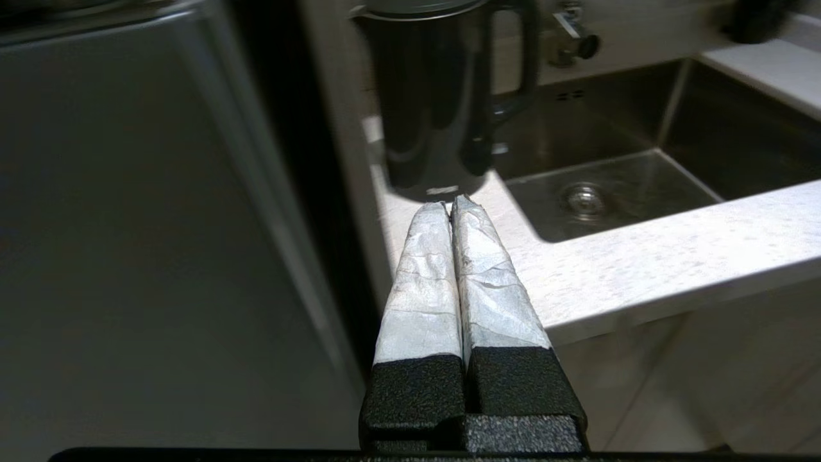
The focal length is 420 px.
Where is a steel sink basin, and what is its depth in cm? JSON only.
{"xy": [639, 145], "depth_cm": 90.3}
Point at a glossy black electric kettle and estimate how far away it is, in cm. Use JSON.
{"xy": [428, 36], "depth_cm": 39.1}
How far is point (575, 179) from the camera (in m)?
0.875
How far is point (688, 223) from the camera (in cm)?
46.0
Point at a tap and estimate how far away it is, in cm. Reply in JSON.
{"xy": [574, 42], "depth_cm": 71.2}
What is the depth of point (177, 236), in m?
0.150
